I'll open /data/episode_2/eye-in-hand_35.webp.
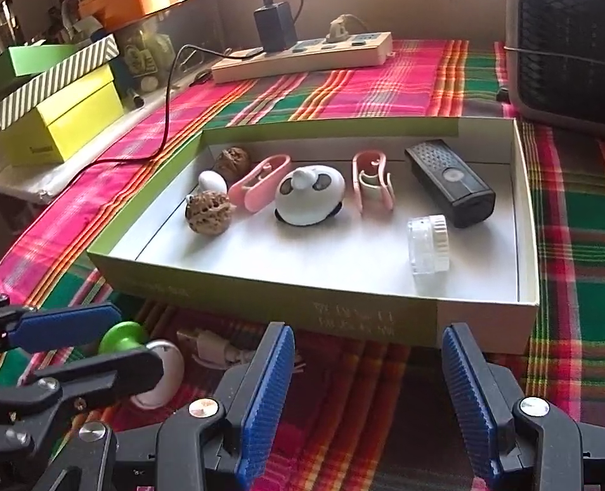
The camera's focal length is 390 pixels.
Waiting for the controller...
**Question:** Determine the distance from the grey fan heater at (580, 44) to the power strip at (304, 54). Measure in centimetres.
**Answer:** 34.0 centimetres

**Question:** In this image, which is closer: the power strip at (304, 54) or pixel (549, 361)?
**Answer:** pixel (549, 361)

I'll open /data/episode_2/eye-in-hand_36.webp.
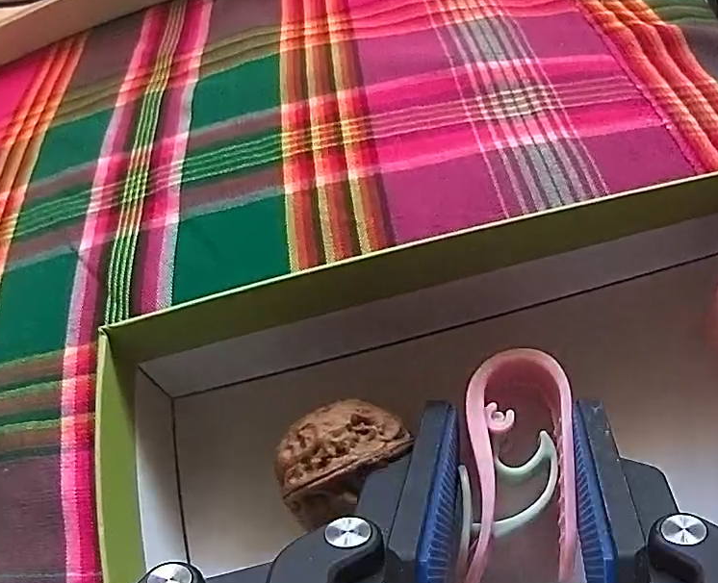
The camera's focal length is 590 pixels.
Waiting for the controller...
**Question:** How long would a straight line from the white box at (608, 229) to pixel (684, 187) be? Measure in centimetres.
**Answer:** 2.0 centimetres

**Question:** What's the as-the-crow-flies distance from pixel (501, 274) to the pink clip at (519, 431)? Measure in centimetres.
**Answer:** 3.5 centimetres

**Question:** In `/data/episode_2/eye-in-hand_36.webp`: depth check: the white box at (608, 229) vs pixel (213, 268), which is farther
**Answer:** pixel (213, 268)

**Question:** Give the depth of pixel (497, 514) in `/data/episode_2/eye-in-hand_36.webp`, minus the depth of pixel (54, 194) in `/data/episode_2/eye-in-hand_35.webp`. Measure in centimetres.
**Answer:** -33.6 centimetres

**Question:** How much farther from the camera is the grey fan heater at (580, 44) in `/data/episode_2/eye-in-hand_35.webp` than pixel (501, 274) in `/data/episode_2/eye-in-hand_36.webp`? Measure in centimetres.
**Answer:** 6.3 centimetres

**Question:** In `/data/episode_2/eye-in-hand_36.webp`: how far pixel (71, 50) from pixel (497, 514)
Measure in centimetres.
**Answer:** 29.7 centimetres

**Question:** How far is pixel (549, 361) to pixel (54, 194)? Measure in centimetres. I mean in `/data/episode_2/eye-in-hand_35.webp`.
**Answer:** 55.2 centimetres

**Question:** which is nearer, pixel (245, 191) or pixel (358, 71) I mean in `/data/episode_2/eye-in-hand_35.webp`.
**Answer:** pixel (245, 191)

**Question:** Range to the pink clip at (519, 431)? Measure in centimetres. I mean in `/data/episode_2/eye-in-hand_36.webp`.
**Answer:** 11.7 centimetres

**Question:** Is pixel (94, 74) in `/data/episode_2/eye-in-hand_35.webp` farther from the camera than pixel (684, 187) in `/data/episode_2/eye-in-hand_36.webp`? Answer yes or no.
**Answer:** yes

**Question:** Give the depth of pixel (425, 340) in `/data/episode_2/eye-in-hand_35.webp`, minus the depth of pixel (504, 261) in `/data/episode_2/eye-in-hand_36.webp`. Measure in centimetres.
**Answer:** 2.5 centimetres

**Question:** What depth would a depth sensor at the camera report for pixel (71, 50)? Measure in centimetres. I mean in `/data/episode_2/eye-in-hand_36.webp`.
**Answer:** 27.2 centimetres

